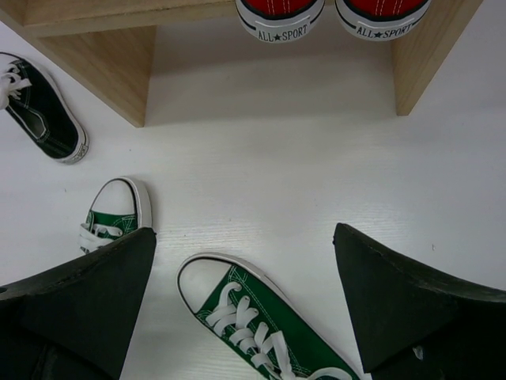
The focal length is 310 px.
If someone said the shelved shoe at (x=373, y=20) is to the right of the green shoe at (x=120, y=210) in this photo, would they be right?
yes
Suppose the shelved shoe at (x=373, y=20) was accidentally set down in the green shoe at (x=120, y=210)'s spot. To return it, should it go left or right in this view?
right
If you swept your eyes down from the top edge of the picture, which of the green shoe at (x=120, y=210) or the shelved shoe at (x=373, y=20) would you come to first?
the shelved shoe
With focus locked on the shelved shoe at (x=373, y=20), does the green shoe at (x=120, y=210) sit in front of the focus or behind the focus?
behind the focus
